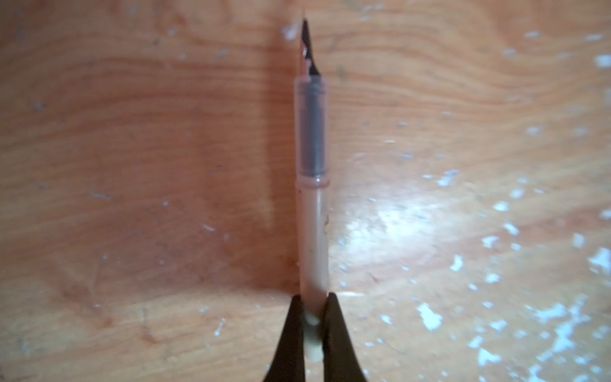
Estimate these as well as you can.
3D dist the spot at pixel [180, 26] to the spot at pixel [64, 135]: 0.052 m
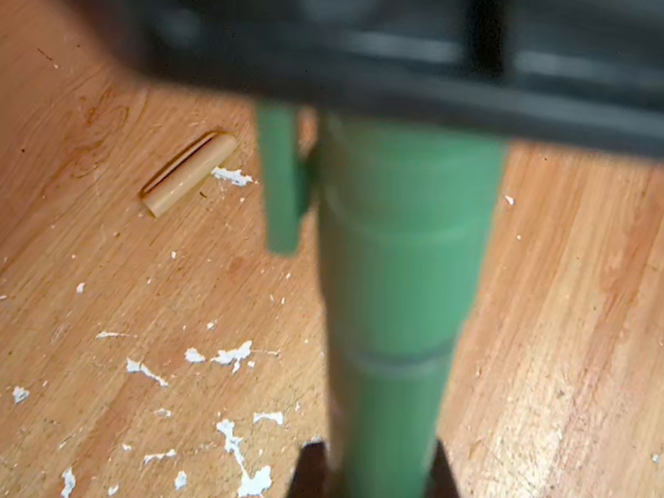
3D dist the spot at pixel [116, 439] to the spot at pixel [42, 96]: 0.176 m
